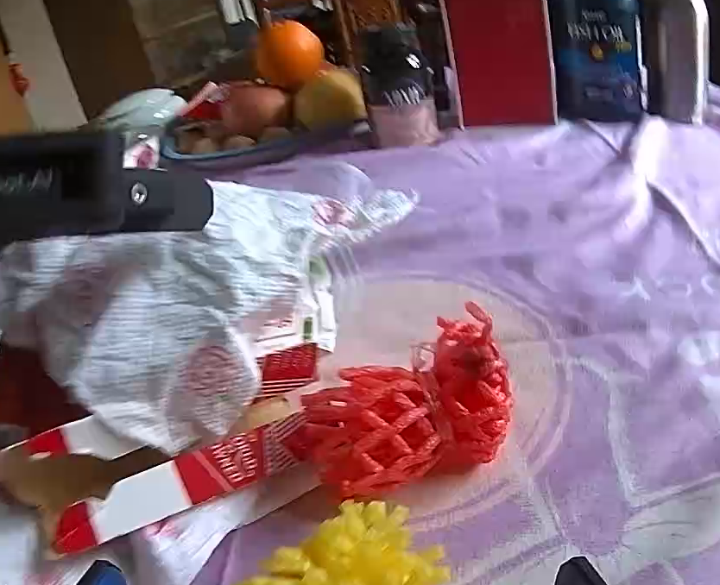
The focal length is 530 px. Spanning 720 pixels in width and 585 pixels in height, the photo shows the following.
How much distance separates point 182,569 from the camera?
140mm

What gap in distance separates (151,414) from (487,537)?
115mm

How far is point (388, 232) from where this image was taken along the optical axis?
32.9cm

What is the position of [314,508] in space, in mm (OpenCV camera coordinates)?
(-16, 74, 171)

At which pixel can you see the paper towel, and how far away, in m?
(160,312), 0.160 m

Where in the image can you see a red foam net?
(410, 416)

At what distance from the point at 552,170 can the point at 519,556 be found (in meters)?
0.313

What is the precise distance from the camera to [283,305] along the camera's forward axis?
17.9 centimetres

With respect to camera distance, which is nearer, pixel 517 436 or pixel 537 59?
pixel 517 436

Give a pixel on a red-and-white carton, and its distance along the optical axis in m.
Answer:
[177, 476], 0.156 m

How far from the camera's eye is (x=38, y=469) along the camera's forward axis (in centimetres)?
14.5

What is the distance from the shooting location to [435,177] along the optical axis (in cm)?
39.2

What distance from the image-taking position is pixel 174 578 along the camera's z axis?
5.40 inches

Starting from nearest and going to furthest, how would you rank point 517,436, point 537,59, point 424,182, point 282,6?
point 517,436 → point 424,182 → point 537,59 → point 282,6

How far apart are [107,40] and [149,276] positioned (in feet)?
8.080

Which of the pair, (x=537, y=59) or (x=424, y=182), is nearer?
(x=424, y=182)

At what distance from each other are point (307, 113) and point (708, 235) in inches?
15.10

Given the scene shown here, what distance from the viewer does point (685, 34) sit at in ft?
1.419

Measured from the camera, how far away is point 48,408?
15.9cm

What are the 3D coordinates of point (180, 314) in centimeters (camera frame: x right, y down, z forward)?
(-5.6, 0.5, 16.1)
